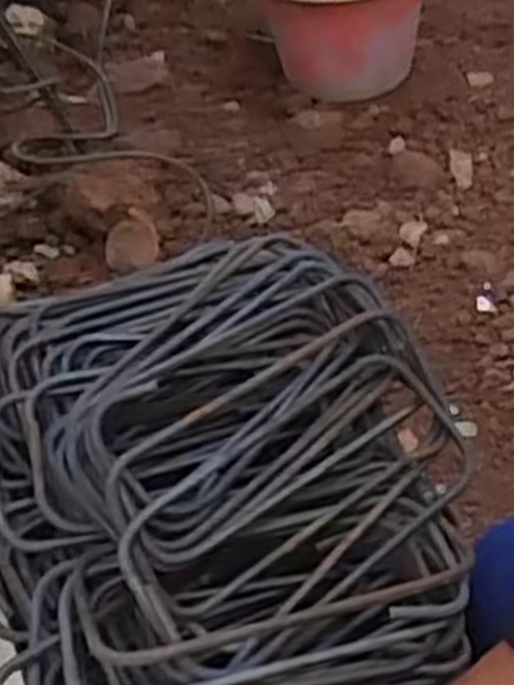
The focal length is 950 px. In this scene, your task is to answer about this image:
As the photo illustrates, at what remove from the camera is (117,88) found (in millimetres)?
1380

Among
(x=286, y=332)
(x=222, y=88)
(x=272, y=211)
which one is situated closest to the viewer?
(x=286, y=332)

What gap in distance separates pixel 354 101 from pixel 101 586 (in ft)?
2.666

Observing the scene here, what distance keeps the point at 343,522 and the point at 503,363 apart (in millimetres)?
367

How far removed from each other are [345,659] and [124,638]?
15.1 centimetres

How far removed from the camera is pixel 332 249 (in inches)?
42.90

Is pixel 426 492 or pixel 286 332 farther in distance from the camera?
pixel 286 332

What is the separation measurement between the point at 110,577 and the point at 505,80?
908 millimetres

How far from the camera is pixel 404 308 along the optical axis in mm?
1039

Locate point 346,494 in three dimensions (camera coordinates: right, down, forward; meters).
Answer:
(0.064, 0.106, 0.667)

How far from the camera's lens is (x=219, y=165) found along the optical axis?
1209 mm

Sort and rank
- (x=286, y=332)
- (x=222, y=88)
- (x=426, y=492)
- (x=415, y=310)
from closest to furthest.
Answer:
(x=426, y=492) → (x=286, y=332) → (x=415, y=310) → (x=222, y=88)

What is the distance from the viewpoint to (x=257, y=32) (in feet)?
4.616

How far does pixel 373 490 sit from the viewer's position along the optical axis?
0.667m

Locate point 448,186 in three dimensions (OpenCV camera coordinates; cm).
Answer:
(23.6, -19.2, 114.0)

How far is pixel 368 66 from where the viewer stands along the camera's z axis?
47.27 inches

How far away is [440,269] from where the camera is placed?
1.057m

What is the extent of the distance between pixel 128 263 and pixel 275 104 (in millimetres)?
343

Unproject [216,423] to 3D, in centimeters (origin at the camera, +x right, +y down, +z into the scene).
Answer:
(-3.0, 6.0, 72.1)

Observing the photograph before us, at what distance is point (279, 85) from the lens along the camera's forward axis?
129.1 cm

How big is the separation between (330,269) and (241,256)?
0.301 ft

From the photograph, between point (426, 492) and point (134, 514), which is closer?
point (134, 514)

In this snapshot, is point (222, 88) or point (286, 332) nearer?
point (286, 332)
